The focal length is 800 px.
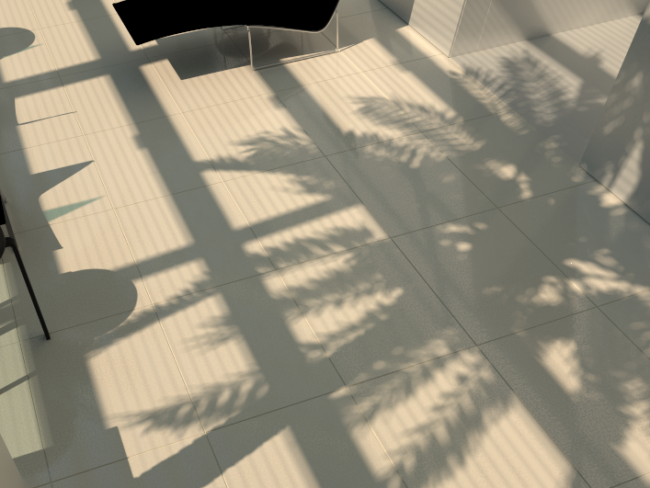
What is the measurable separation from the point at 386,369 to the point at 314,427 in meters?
0.58

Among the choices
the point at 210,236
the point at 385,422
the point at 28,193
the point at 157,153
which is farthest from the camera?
the point at 157,153

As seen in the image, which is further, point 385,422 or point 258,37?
point 258,37

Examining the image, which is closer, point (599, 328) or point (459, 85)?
point (599, 328)

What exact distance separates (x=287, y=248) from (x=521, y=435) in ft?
6.77

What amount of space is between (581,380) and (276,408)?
5.53ft

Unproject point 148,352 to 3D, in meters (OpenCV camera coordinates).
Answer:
(-1.04, 0.63, 4.64)

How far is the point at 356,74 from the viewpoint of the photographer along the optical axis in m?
7.36

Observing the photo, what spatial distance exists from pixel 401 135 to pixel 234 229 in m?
1.70

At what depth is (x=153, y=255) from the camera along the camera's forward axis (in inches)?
212

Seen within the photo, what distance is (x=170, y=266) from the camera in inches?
208

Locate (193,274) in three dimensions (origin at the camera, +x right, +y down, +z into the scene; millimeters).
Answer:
(-852, 198, 5212)

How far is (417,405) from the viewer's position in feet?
14.0

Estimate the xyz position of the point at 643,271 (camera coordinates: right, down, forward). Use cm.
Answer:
(199, 18, 513)

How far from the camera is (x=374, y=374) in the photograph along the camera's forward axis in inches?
176

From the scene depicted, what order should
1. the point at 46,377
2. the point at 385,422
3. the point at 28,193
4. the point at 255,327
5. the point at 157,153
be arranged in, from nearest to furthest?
the point at 385,422
the point at 46,377
the point at 255,327
the point at 28,193
the point at 157,153

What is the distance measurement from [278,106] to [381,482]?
3.91m

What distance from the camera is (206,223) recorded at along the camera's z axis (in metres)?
5.65

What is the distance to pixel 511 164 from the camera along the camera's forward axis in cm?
615

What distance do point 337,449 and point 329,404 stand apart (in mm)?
316

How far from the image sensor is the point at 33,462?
3999 millimetres

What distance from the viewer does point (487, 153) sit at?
6.29 m

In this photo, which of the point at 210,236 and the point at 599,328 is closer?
the point at 599,328
